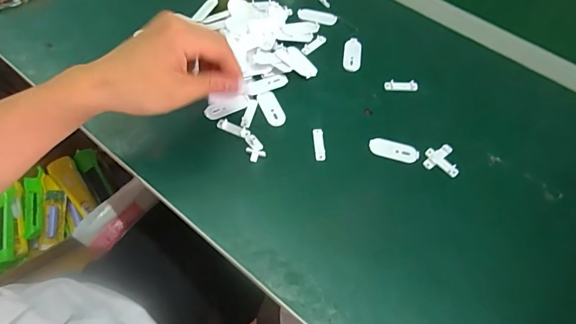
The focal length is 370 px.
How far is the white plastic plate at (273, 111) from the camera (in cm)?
40.4
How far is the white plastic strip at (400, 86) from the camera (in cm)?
42.5
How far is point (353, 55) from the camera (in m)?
0.444
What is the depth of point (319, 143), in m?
0.384
